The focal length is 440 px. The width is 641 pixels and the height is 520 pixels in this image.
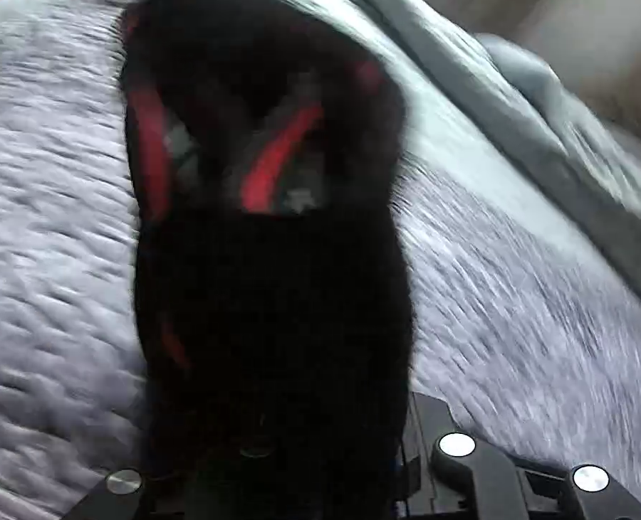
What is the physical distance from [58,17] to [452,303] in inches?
23.27

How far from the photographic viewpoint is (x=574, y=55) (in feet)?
5.70

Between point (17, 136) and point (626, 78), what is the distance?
257.0 centimetres

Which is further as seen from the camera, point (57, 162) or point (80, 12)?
point (80, 12)

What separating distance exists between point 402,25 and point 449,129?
40.8 centimetres

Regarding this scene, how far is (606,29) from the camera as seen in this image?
1.61 metres

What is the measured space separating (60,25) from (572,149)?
1128mm

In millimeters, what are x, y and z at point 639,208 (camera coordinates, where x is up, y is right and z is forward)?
(126, 804, 886)

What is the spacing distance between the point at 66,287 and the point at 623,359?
842mm

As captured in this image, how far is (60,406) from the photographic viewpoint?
207 mm

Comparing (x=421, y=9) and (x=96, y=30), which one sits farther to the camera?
(x=421, y=9)

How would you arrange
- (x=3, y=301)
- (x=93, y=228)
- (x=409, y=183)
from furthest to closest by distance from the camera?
(x=409, y=183) > (x=93, y=228) > (x=3, y=301)

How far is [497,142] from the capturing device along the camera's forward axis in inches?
40.62

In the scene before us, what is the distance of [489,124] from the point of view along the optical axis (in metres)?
1.02

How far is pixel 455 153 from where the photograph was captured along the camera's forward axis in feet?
2.76

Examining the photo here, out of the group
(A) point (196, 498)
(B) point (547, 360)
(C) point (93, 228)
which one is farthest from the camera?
(B) point (547, 360)

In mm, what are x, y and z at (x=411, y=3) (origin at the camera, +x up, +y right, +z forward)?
(738, 250, 1084)

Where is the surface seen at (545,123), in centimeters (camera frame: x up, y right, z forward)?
(38.2, 62.2, 106.1)

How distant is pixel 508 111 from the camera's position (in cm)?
99.8

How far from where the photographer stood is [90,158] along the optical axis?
324 mm

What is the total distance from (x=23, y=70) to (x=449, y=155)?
738 mm

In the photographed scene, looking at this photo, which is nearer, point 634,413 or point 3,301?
point 3,301

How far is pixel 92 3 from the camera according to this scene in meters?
0.46
